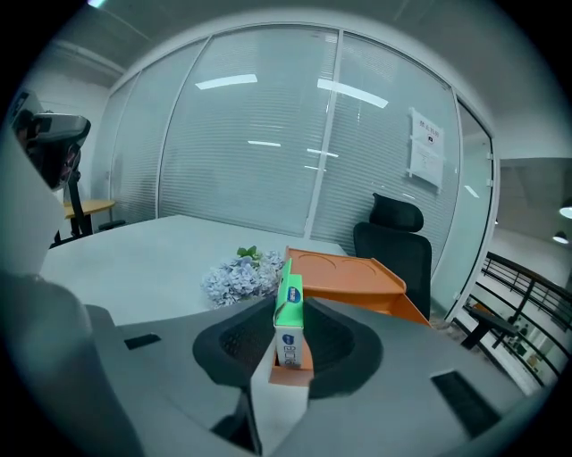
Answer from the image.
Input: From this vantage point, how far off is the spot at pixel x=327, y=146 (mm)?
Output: 652
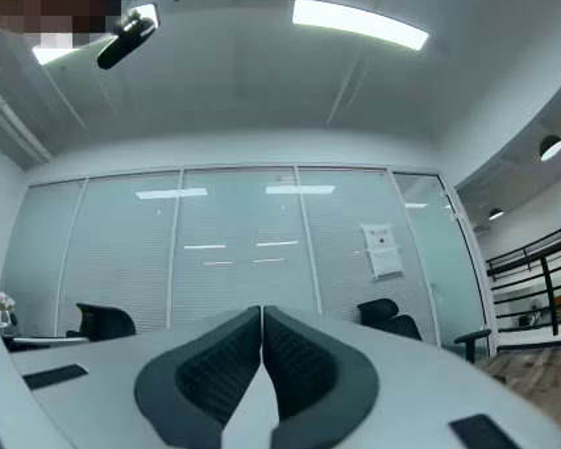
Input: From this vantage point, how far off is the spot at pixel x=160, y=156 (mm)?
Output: 1821
